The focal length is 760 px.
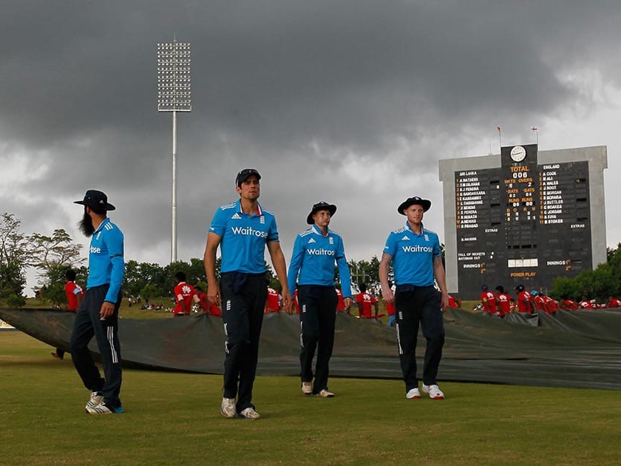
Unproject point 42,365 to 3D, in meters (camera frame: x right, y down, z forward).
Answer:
(-4.60, 2.27, 12.96)

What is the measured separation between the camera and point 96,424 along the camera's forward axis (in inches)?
217

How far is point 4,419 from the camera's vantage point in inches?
229

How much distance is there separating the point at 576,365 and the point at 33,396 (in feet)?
21.1

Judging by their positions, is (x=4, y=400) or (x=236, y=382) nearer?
(x=236, y=382)

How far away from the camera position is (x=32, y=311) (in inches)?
480

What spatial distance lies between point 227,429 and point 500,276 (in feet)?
192

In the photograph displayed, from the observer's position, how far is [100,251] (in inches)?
254

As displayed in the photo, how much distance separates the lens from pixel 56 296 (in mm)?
73881

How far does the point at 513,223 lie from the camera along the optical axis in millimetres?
61755

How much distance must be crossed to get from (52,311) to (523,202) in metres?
53.7

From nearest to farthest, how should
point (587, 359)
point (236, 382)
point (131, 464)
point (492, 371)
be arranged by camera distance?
point (131, 464) < point (236, 382) < point (492, 371) < point (587, 359)

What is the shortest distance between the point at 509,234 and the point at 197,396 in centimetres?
5662

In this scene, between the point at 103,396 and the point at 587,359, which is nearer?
the point at 103,396

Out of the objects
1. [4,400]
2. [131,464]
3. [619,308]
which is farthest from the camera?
[619,308]

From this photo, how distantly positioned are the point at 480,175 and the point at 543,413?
194ft

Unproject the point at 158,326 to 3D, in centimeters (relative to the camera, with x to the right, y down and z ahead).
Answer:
(-257, 158, 1281)

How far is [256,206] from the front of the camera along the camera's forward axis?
637 centimetres

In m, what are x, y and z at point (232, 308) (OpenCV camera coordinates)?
(-0.62, 0.59, 6.00)

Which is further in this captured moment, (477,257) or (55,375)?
(477,257)

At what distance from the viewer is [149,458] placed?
413cm

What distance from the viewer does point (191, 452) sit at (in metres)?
4.33

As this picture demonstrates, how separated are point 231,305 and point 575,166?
59.9 metres
